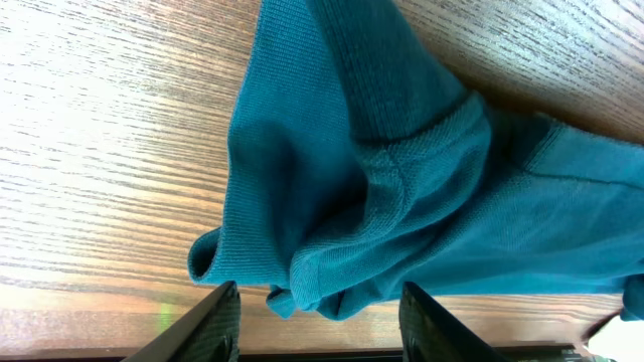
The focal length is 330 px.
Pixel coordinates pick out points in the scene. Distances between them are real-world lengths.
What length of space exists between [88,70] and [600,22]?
20.9 cm

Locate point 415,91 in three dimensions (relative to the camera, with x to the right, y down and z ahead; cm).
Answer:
(3.1, -3.0, 10.8)

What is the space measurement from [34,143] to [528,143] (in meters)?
0.225

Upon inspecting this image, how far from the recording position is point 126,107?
0.129 meters

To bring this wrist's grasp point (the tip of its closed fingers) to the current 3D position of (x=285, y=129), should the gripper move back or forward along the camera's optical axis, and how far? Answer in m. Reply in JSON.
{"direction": "forward", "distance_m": 0.040}

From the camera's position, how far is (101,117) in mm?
130

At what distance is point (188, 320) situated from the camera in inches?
2.73

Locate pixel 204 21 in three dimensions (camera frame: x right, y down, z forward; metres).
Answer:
(-0.041, -0.056, 0.113)

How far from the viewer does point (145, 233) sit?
0.180 m

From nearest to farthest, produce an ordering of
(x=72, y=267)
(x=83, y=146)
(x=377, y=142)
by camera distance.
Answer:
(x=377, y=142), (x=83, y=146), (x=72, y=267)

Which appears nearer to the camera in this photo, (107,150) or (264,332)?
(107,150)

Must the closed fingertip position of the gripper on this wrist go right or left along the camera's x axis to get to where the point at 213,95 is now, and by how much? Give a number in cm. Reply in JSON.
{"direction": "left", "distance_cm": 4.3}

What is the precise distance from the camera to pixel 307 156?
144mm

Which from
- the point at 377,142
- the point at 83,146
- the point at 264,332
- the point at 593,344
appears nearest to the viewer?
the point at 377,142

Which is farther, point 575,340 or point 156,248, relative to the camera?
point 575,340

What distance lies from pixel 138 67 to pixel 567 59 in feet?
0.607

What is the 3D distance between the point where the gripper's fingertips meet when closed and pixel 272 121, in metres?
0.072

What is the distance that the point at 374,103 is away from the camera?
106mm

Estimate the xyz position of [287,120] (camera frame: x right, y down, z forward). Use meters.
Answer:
(-0.015, -0.025, 0.133)

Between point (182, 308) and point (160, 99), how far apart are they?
17.4cm

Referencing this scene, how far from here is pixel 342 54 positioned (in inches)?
3.93

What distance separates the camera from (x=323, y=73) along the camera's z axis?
0.397 feet

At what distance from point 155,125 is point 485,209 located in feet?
0.560

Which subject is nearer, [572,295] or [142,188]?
[142,188]

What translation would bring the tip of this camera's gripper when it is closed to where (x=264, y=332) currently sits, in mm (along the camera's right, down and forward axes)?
(-52, 102, 199)

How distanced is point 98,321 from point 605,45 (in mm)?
347

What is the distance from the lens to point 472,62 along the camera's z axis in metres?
0.143
